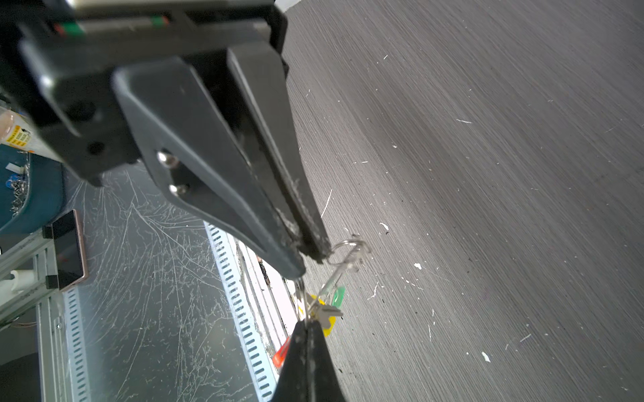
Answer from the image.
Say which is more distant from the camera: point (98, 60) or point (92, 291).

point (92, 291)

Find the distance between point (109, 376) and the camera.

approx. 17.2 inches

Along the viewing direction, how far away is point (61, 136)?

approx. 3.0 inches

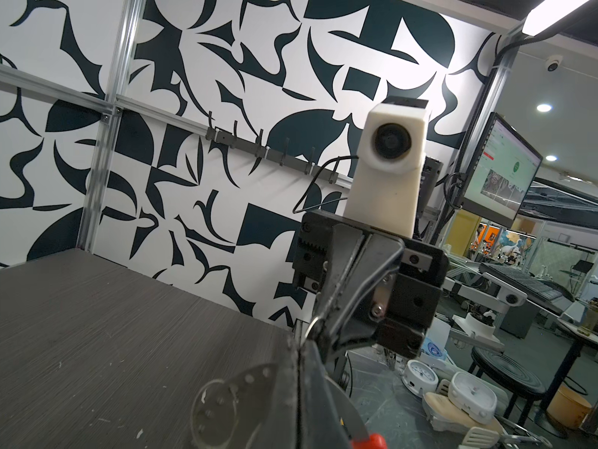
Say which is more distant from the camera: point (73, 150) or point (390, 260).

point (73, 150)

Find the distance between point (132, 257) and the camera.

approx. 32.6 inches

Along the viewing direction, how far away is point (404, 75)?

approx. 27.1 inches

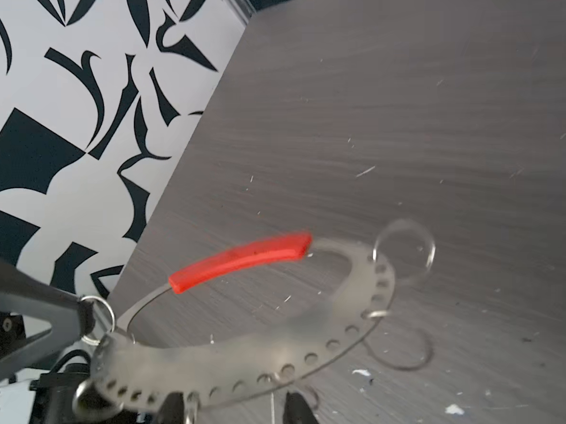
Say which is more distant from the camera: point (472, 82) or point (36, 243).

point (36, 243)

Find the distance between point (560, 37) and the camera.

approx. 14.3 inches

Along the viewing direction, how far away is point (525, 345)?

approx. 10.7 inches

